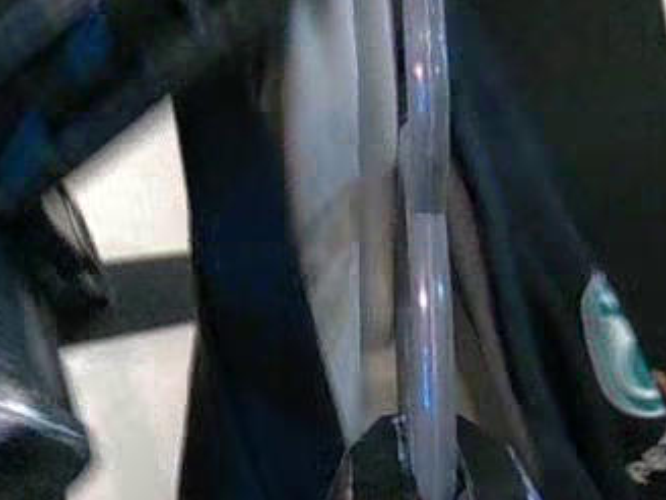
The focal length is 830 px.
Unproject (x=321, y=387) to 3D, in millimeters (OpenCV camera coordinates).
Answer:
(-2, 21, 124)

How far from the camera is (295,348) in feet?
0.415

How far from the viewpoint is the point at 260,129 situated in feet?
0.425

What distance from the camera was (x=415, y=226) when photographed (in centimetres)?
9.4

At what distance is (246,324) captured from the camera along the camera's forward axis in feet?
0.423

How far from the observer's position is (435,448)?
8.2 cm

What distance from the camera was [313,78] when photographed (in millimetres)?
125

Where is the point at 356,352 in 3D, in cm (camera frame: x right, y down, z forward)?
(0.4, 1.6, 12.3)

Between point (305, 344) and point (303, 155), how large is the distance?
0.095ft

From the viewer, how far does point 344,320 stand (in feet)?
0.408

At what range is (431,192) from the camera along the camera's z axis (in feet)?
0.309

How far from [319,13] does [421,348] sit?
0.058 metres

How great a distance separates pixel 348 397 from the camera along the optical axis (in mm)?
122

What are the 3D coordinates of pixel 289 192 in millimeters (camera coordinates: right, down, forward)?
(-7, -9, 129)
